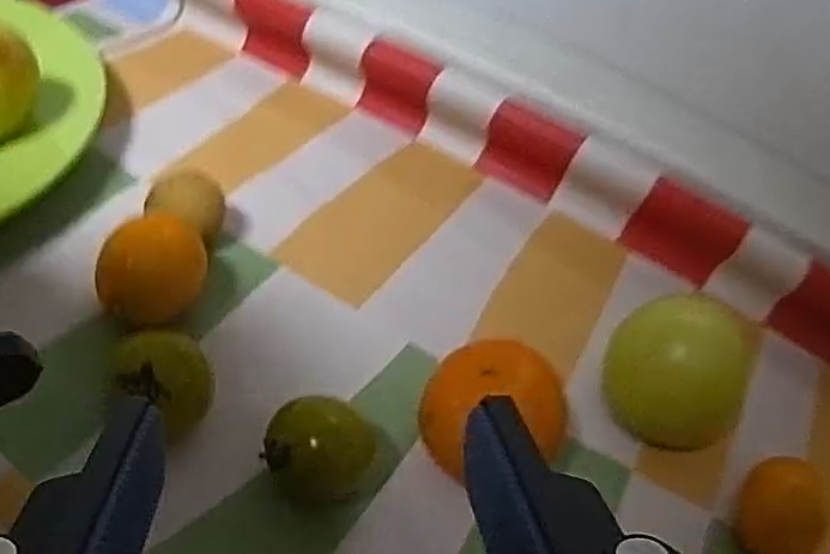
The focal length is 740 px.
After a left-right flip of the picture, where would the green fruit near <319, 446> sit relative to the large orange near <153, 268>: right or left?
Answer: left
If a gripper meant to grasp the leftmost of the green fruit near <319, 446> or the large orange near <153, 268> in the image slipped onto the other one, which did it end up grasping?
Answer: the green fruit
